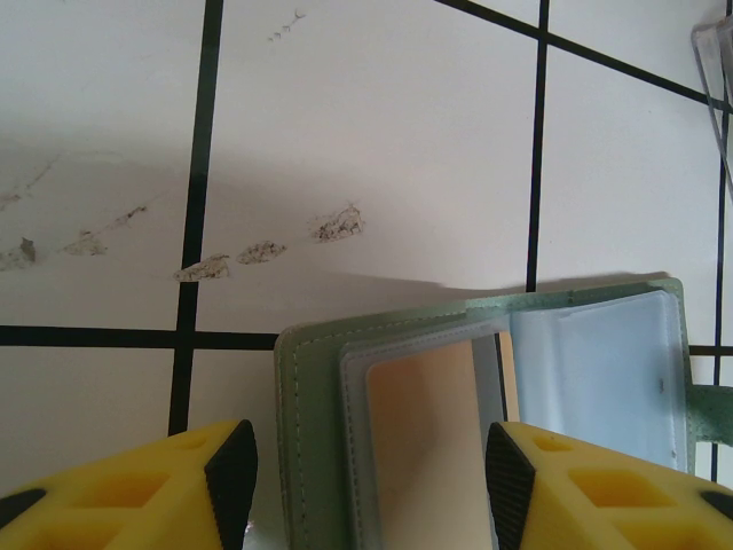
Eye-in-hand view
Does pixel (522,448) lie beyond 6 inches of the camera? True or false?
false
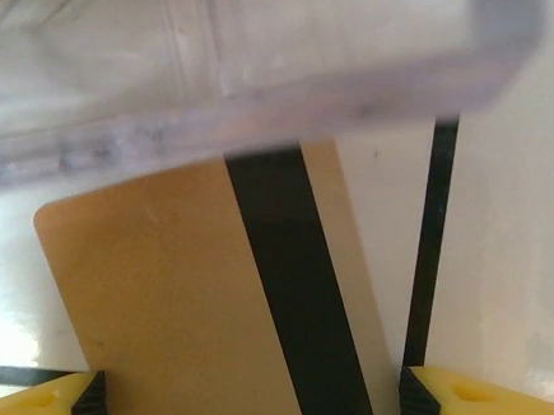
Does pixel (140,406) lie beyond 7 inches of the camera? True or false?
false
